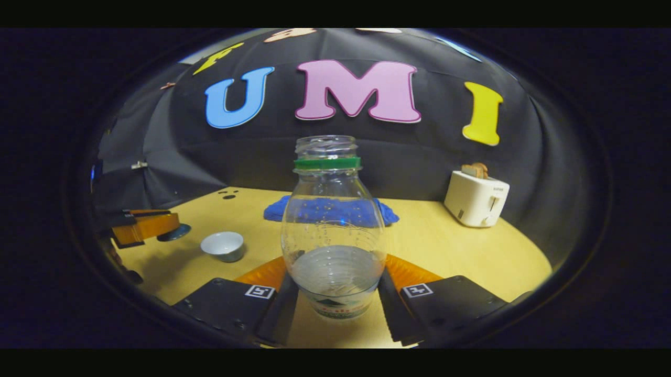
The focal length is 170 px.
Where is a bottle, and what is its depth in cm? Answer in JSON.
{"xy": [334, 253], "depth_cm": 8.4}
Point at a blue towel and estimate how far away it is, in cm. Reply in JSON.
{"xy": [341, 211], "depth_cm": 8.3}
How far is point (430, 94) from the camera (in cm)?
36.2
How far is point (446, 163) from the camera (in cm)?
44.8
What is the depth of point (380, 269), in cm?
9.7
